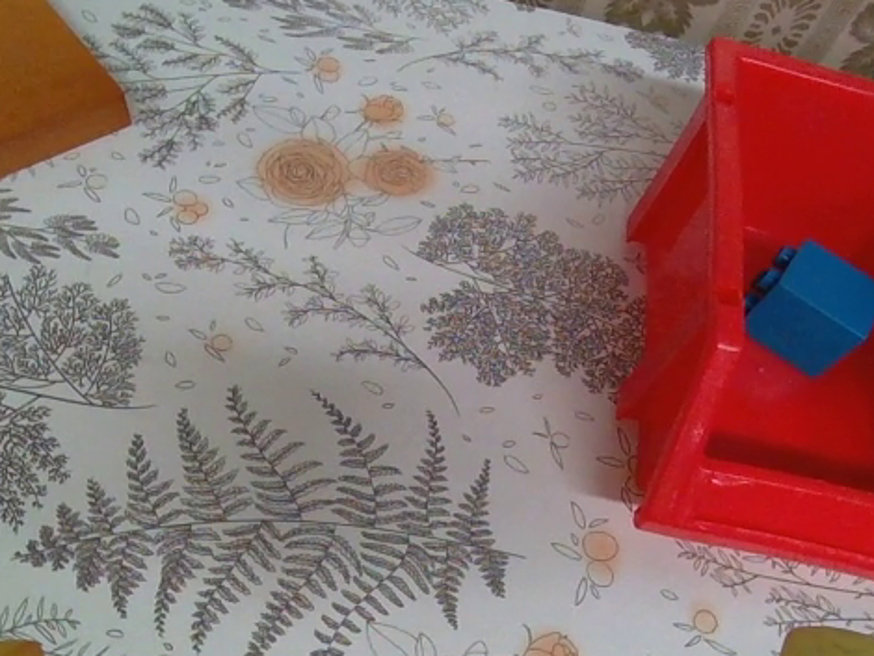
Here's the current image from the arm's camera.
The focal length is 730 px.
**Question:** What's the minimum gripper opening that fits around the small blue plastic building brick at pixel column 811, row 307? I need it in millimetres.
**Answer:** 45 millimetres.

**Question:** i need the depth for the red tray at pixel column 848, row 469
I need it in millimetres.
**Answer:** 281 millimetres.

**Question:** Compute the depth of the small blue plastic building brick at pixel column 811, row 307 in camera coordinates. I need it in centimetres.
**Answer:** 27.8 centimetres.

